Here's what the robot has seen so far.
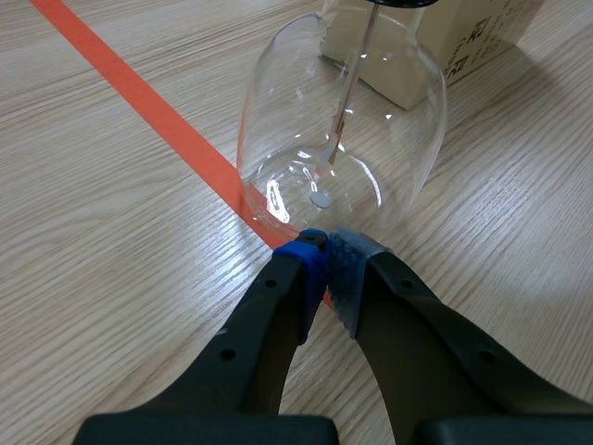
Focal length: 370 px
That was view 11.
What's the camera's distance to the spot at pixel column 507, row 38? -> 11.8 inches.
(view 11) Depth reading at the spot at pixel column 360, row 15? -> 4.4 inches.
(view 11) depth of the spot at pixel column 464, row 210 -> 8.6 inches.
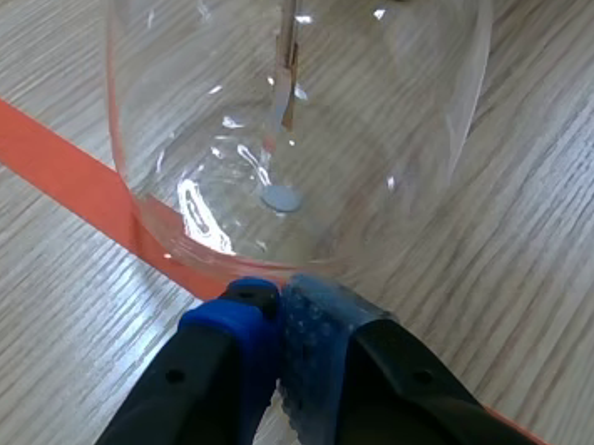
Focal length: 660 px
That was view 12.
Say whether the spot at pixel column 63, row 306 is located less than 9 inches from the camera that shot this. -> Yes.
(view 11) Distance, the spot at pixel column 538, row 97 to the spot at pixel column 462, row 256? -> 7.2 inches.
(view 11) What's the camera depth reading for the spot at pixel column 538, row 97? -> 11.5 inches.
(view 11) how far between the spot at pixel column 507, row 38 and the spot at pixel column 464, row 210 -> 7.2 inches.
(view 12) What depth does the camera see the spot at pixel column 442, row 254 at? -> 7.8 inches.
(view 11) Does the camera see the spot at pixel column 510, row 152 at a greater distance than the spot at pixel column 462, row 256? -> Yes.
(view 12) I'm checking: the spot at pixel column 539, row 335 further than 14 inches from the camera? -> No.
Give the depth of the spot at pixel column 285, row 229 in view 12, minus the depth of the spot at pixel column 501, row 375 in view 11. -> 6.4 inches.
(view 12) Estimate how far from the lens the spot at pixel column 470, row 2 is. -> 10.8 inches.
